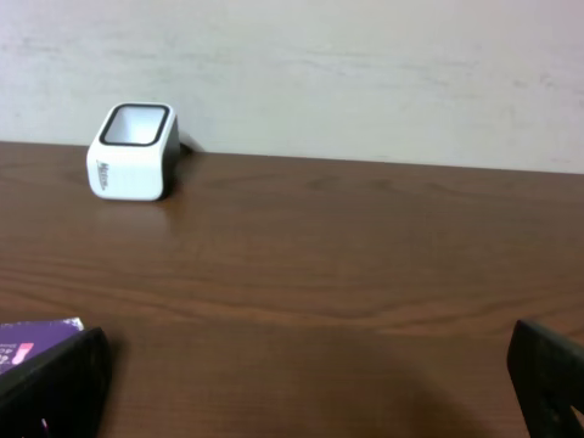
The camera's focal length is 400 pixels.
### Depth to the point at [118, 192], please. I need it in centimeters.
47.0 centimeters

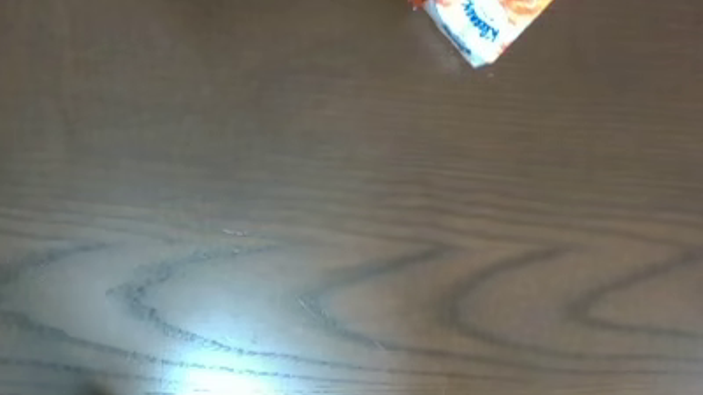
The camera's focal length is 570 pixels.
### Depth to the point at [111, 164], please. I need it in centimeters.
32.9 centimeters

